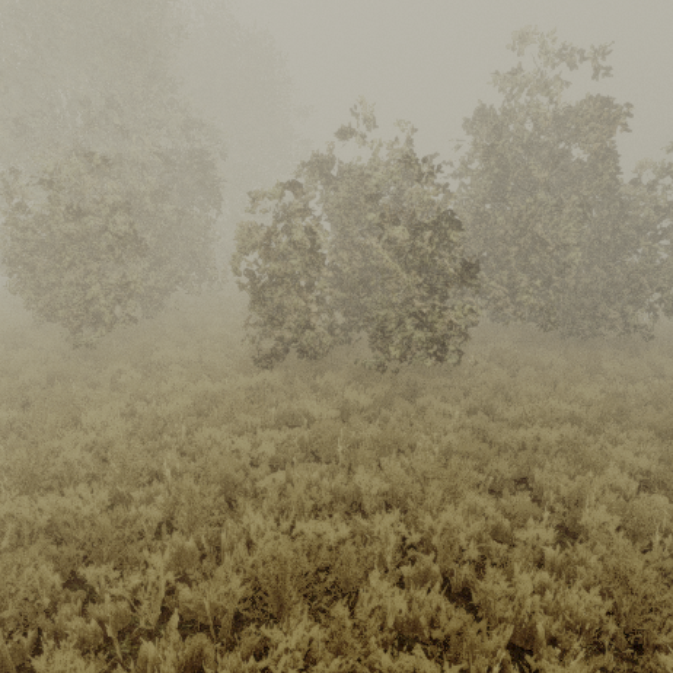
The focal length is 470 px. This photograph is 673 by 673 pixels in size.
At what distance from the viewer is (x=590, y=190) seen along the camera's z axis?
497 inches

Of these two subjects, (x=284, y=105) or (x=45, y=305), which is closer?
(x=45, y=305)

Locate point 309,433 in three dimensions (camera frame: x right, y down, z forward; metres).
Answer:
(-0.44, 1.54, 7.21)

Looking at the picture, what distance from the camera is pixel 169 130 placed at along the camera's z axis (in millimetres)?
17373

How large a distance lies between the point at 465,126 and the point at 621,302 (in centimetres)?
686

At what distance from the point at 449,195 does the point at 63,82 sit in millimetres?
12186

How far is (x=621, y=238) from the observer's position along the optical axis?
1385 cm

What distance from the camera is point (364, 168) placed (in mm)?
11176

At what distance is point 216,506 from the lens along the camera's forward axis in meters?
5.31

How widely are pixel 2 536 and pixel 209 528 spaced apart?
6.95 ft

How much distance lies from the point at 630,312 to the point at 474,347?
4.29 metres

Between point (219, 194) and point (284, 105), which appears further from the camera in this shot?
point (284, 105)

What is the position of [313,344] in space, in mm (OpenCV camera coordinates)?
(-527, 215, 10282)

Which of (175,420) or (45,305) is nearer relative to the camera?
(175,420)

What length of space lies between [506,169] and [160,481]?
35.2ft

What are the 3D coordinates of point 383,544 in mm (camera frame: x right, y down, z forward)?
(477, 2145, 4660)

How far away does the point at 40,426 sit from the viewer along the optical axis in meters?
6.35

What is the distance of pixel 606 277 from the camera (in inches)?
559

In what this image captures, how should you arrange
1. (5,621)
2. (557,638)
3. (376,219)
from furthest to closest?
1. (376,219)
2. (557,638)
3. (5,621)

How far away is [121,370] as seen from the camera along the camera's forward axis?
9.81 metres

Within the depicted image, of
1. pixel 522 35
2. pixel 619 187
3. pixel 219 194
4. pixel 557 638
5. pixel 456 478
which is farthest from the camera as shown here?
pixel 219 194

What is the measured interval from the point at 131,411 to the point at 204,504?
3.79 m

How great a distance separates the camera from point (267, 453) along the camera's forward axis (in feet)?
21.5
